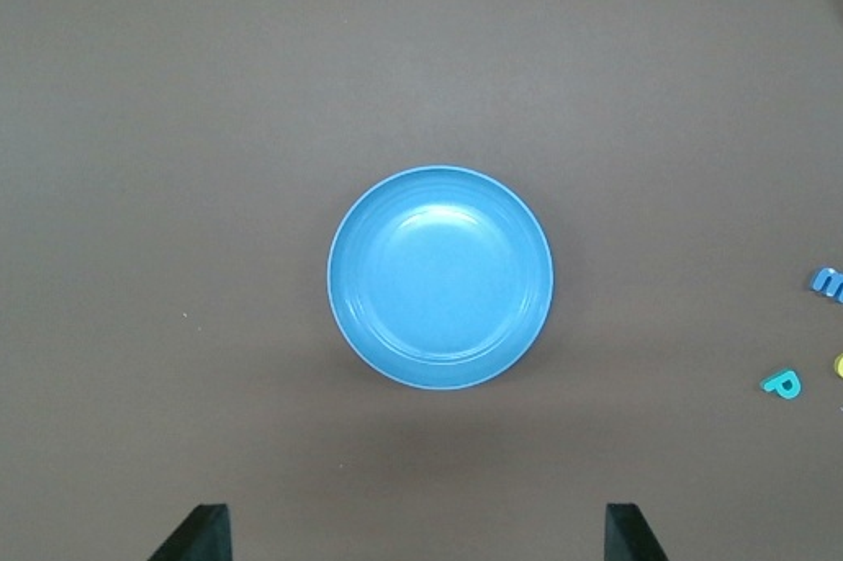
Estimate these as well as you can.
How far away from the viewer does the blue plate near (439, 264) sit? I need it in cm.

Its depth is about 57.4 centimetres.

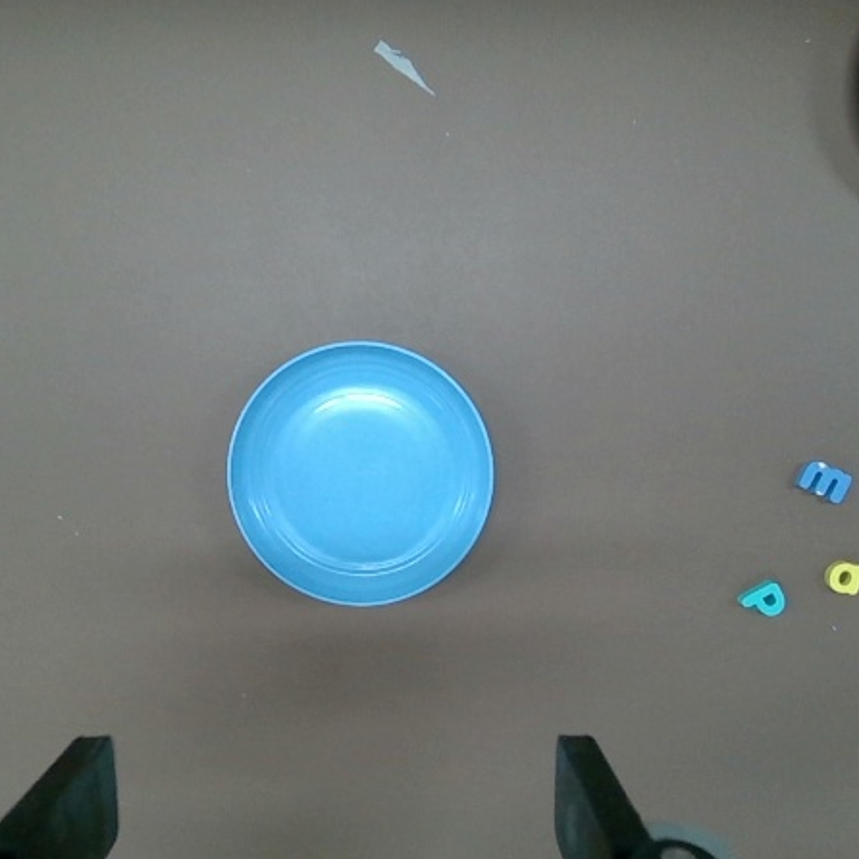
How far away from the viewer does the blue plate near (361, 476) sit? I need it in cm.

Its depth is about 57.5 centimetres.

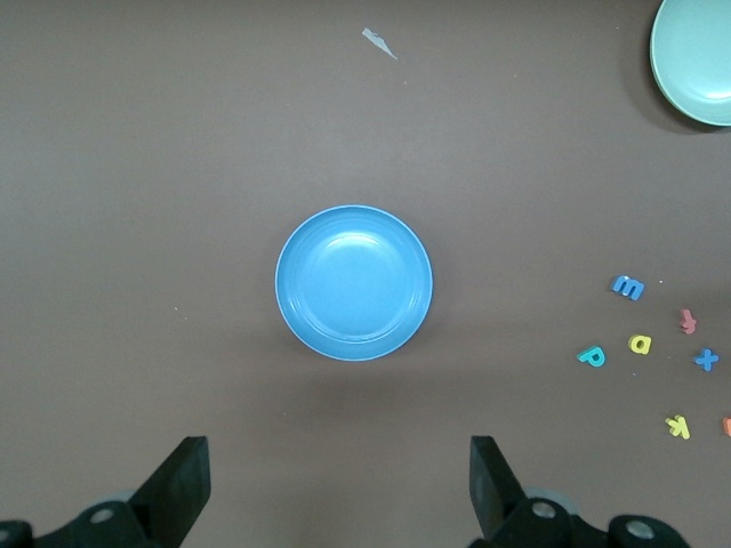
How far away from the viewer does the blue plate near (354, 268) sit? I need it in cm.

Its depth is about 57.5 centimetres.

